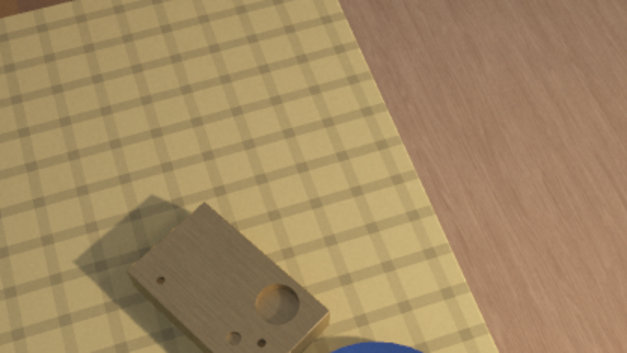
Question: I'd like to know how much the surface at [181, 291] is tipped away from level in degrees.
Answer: ~0°

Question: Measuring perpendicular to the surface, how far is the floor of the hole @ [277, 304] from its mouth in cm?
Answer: ~0.9 centimeters

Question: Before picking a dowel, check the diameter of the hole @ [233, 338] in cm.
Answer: ~1.0 centimeters

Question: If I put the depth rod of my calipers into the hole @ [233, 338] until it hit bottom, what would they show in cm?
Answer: ~0.5 centimeters

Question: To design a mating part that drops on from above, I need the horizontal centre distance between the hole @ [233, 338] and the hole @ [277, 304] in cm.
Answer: ~3.9 centimeters

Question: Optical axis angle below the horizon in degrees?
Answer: ~60°

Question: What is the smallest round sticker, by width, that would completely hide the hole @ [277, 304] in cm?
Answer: ~3.1 centimeters

